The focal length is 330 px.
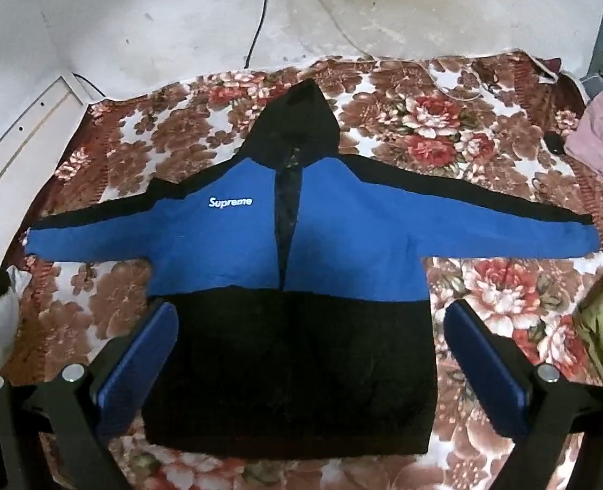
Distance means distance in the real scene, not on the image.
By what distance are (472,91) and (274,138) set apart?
2.187ft

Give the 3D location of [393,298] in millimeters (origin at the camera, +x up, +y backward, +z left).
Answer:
(-96, -561, -163)

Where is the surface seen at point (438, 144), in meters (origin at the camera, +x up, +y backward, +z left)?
(0.267, -0.806, -0.373)

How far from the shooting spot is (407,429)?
1.372 ft

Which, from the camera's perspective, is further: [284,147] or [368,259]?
[284,147]

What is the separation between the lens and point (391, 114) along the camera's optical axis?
0.883 meters

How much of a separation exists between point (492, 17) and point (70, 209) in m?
1.494

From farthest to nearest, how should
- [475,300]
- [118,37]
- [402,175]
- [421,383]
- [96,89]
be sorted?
[96,89] > [118,37] > [402,175] > [475,300] > [421,383]

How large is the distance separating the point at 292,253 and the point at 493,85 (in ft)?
2.905

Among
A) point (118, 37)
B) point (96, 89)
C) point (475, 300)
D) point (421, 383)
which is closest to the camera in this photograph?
point (421, 383)

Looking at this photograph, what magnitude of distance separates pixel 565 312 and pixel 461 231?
0.295 m

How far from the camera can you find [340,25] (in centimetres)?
87.9

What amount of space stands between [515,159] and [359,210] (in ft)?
1.634

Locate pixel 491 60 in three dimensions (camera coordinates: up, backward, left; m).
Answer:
(0.631, -0.868, -0.666)

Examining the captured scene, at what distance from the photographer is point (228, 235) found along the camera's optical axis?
2.242 ft

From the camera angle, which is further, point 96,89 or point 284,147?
point 96,89

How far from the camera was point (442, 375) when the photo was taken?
478 millimetres

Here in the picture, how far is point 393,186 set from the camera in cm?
72.4

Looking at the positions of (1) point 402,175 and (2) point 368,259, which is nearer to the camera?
(2) point 368,259

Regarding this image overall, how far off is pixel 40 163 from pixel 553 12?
1.910m

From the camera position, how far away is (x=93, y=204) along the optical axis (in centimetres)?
79.9

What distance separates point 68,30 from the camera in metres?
0.825

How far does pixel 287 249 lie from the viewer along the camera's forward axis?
66.6 centimetres
